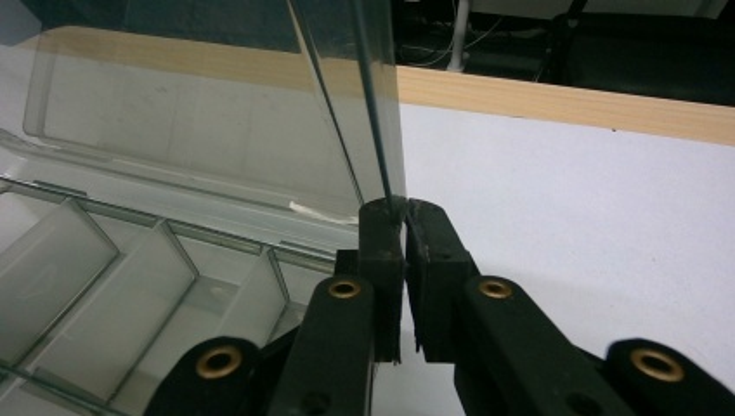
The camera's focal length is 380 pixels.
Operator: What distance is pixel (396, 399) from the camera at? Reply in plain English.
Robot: Looks like 14.2 centimeters.
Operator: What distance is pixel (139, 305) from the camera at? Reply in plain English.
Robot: Looks like 14.9 centimeters.
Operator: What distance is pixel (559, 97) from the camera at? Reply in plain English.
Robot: Looks like 31.8 centimeters.
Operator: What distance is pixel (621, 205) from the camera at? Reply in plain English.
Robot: Looks like 20.3 centimeters.
